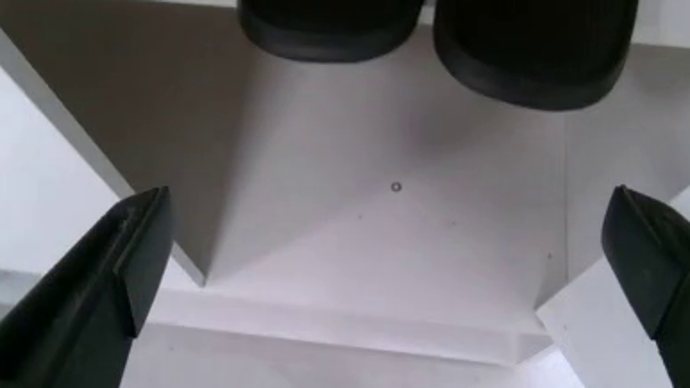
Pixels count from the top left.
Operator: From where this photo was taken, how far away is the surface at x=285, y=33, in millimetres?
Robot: 219 millimetres
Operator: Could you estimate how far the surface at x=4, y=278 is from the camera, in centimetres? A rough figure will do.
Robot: 54 centimetres
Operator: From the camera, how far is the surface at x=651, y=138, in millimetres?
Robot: 303 millimetres
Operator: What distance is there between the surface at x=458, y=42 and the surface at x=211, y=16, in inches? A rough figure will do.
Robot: 13 inches
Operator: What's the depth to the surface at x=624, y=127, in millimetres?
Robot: 338 millimetres
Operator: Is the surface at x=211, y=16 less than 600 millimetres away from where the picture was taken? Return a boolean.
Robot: true
